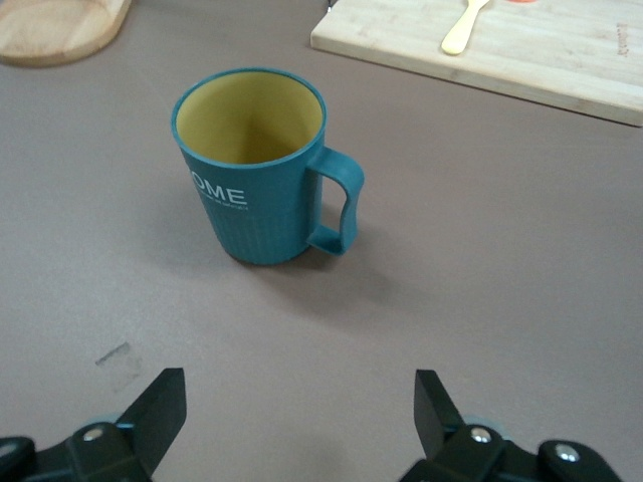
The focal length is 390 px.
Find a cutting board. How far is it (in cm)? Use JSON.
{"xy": [566, 54], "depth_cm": 38.7}
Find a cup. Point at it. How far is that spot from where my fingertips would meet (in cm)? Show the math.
Where the fingertips would meet: at (300, 392), depth ≈ 16.4 cm
Cup: at (248, 126), depth ≈ 25.9 cm
Forward = object depth − fingertip depth = 25.9 − 16.4 = 9.5 cm
Right of the fingertips ≈ -4.0 cm
Down from the fingertips ≈ -14.2 cm
Straight-line distance = √(forward² + right² + down²) = √(9.5² + (-4.0)² + (-14.2)²) = 17.5 cm
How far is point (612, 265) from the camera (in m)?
0.27
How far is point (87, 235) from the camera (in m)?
0.28
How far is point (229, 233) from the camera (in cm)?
24.0
